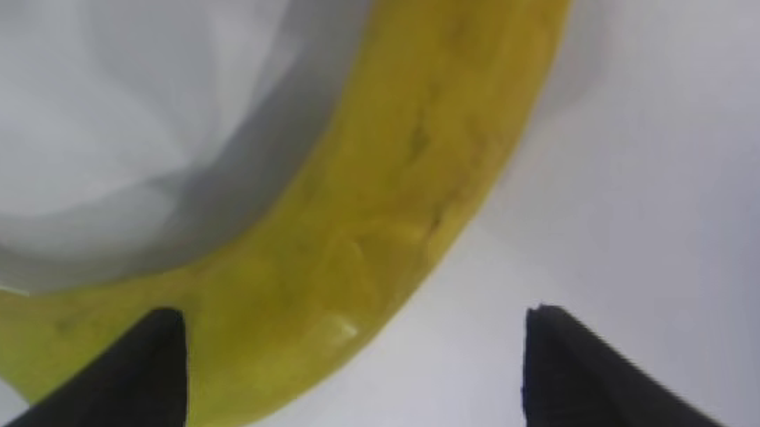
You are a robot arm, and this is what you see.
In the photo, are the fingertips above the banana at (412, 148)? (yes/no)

No.

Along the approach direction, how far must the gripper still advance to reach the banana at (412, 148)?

0.008 m.

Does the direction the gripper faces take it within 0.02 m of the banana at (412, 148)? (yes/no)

No.

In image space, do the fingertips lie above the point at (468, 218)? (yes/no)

No.

